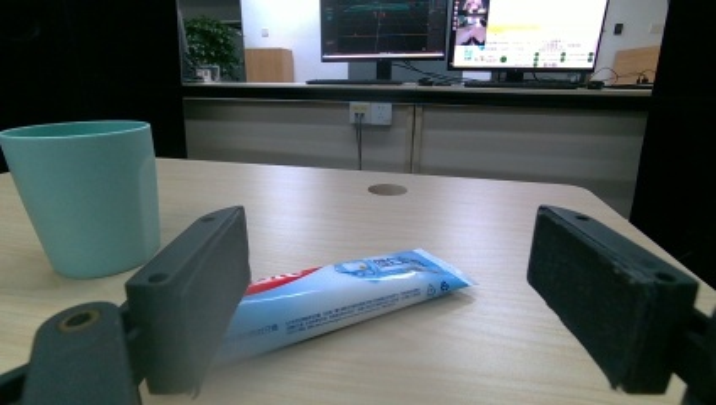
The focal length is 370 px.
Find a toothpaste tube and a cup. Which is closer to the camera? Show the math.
Toothpaste tube: pixel (301, 304), depth ≈ 19.0 cm
Cup: pixel (80, 164), depth ≈ 22.6 cm
Depths: 19.0 < 22.6
Closer: toothpaste tube
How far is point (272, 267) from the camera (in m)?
0.27
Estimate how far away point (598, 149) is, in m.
1.36
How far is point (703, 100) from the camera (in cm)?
91.6
